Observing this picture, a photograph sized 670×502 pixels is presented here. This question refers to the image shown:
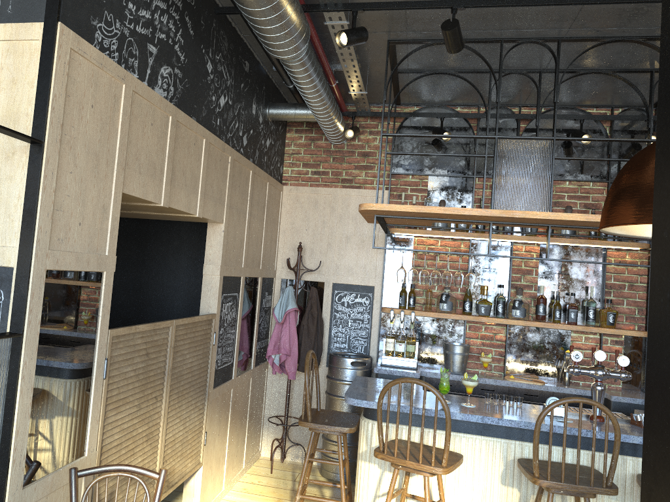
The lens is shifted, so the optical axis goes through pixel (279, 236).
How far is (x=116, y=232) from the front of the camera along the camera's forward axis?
8.26ft

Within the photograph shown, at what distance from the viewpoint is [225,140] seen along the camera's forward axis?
12.7 ft

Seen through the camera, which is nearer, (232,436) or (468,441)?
(468,441)

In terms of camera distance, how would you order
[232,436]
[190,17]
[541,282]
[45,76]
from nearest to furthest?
1. [45,76]
2. [190,17]
3. [232,436]
4. [541,282]

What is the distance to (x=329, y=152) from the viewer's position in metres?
5.41

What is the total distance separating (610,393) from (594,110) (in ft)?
7.68

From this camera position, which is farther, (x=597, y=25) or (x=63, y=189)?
(x=597, y=25)

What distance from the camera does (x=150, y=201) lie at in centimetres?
285

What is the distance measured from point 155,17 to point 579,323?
162 inches

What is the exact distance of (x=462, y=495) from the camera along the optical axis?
11.2 feet

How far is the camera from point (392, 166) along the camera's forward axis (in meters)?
5.26

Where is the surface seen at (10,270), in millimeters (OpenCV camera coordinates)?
(-941, 119, 2015)

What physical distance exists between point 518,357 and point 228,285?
8.55 feet

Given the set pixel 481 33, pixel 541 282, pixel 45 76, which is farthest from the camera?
pixel 541 282

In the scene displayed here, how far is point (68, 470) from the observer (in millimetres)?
2276

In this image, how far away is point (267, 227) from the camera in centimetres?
504

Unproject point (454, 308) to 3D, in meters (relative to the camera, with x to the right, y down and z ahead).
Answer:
(1.49, 0.61, 4.91)

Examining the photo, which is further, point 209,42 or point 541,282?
point 541,282

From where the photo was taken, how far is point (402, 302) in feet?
16.5

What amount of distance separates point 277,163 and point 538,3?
9.08 feet

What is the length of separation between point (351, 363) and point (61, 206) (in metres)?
3.38

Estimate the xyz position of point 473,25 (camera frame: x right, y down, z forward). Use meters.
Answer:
(1.19, -1.31, 3.57)

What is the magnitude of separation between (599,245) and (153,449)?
12.6 ft
